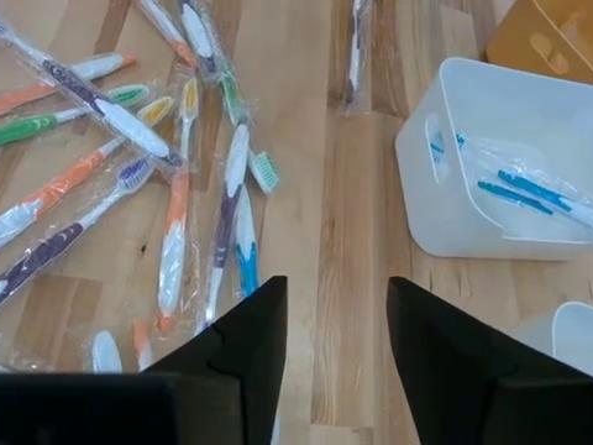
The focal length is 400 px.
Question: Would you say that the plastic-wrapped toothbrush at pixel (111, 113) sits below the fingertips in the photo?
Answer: No.

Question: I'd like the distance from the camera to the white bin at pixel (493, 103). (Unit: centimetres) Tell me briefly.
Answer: Looks like 34.9 centimeters.

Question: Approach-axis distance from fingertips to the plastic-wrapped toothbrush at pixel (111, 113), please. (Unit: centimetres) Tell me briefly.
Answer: Still 18.0 centimeters.

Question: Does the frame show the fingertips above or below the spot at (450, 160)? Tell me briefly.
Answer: In the frame, the fingertips are below the spot at (450, 160).

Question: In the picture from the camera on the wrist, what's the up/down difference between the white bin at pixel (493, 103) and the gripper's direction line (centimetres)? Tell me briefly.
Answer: 3.3 centimeters up in the tool frame.

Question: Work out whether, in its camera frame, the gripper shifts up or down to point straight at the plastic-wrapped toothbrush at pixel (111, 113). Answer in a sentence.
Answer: Move the hand up.

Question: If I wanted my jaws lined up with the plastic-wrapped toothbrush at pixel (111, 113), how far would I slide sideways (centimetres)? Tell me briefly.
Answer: About 13.7 centimeters to the left, I think.

